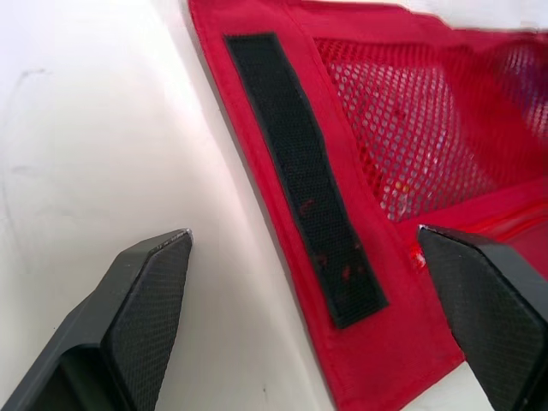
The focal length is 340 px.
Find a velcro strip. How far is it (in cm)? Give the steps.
Location: (299, 171)
Endpoints: (251, 35), (362, 319)
Size in the image = sqrt((362 - 251)**2 + (319 - 35)**2) = 305 px
Actual size ~ 11.0 cm
Depth = focal length * actual size / size in the image = 340 * 11.0 / 305 = 12.3 cm
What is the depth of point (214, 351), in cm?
9.3
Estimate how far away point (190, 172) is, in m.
0.107
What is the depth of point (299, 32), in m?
0.140
